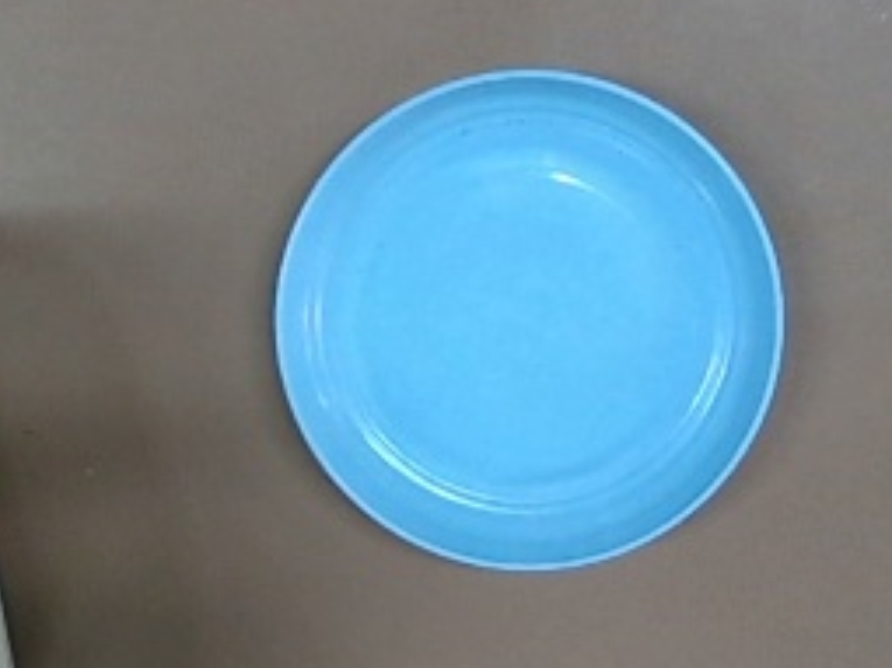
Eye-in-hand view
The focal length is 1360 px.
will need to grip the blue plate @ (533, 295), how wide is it 19.7 centimeters
